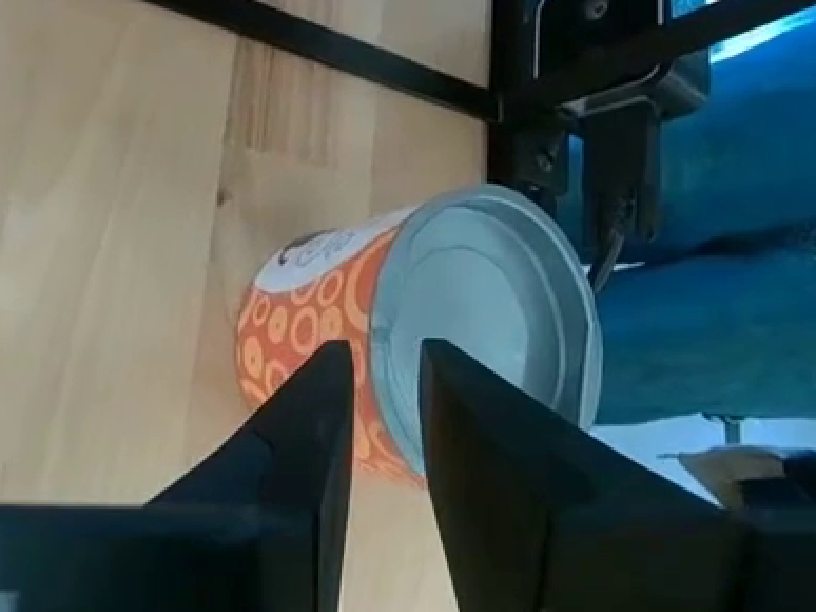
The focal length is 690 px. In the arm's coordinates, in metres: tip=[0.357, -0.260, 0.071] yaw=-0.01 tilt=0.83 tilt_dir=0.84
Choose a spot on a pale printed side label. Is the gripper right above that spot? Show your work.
Pale printed side label: at (313, 254)
Spot straight below the gripper: (195, 386)
Gap right in the image ~ 0.013 m
Gap up in the image ~ 0.028 m
Image right, in the arm's axes = (cos(yaw), sin(yaw)) = (cos(-0.01), sin(-0.01)) = (1.000, -0.010)
Image up, in the arm's axes = (-sin(yaw), cos(yaw)) = (0.010, 1.000)
Move = gap right * image right + gap up * image up = 0.013 * (1.000, -0.010) + 0.028 * (0.010, 1.000) = (0.013, 0.028) m
New position = tip + move = (0.357, -0.260) + (0.013, 0.028) = (0.370, -0.232) m
Distance to move = sqrt(0.013**2 + 0.028**2) = 0.031 m
Lined up (within 0.02 m)? 0.031 >= 0.02, so no
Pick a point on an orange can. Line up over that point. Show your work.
Orange can: at (397, 281)
Spot straight below the gripper: (195, 386)
Gap right in the image ~ 0.011 m
Gap up in the image ~ 0.016 m
Image right, in the arm's axes = (cos(yaw), sin(yaw)) = (cos(-0.01), sin(-0.01)) = (1.000, -0.010)
Image up, in the arm's axes = (-sin(yaw), cos(yaw)) = (0.010, 1.000)
Move = gap right * image right + gap up * image up = 0.011 * (1.000, -0.010) + 0.016 * (0.010, 1.000) = (0.011, 0.016) m
New position = tip + move = (0.357, -0.260) + (0.011, 0.016) = (0.368, -0.244) m
Distance to move = sqrt(0.011**2 + 0.016**2) = 0.019 m
Already lined up (within 0.02 m)? 0.019 < 0.02, so yes
